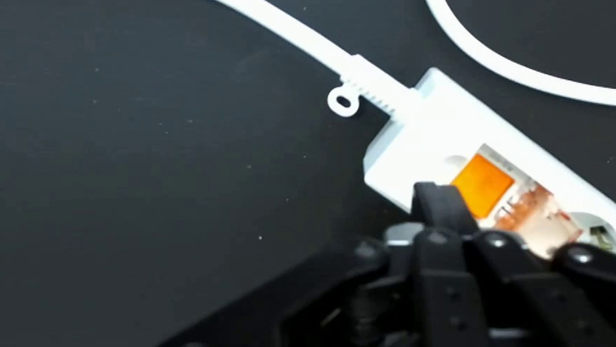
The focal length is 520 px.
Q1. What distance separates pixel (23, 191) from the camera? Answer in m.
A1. About 0.266 meters.

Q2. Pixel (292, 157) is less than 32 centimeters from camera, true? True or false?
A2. True.

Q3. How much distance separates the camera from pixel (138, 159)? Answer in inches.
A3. About 9.9 inches.

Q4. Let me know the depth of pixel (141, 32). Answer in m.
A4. About 0.228 meters.

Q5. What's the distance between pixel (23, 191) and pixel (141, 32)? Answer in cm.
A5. About 10.5 centimeters.

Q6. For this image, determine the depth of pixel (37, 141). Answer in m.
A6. About 0.255 meters.

